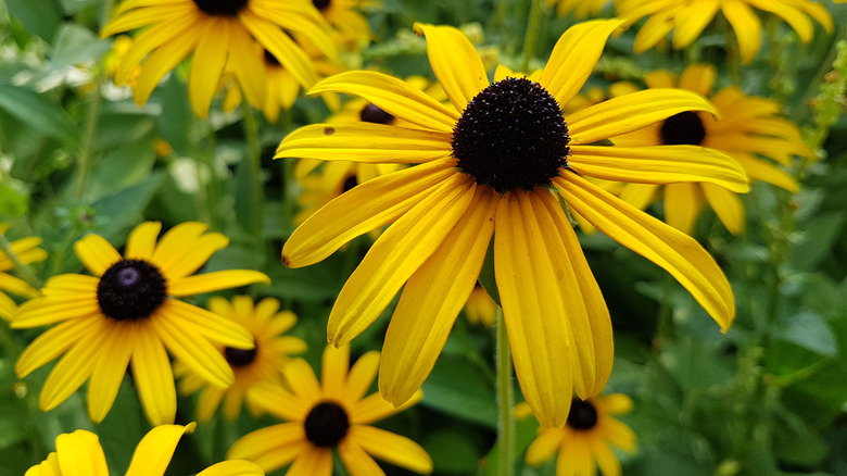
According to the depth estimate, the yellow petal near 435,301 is 13.0 centimeters from the camera.
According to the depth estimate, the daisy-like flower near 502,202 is 14.2 centimeters from the camera.
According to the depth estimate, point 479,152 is 14.3 centimeters from the camera.
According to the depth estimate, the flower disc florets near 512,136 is 14.2 centimeters from the camera.
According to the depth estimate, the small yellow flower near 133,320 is 17.6 centimeters from the camera.
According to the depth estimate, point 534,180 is 14.3 centimeters from the camera.
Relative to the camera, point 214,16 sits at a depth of 19.8 centimeters.
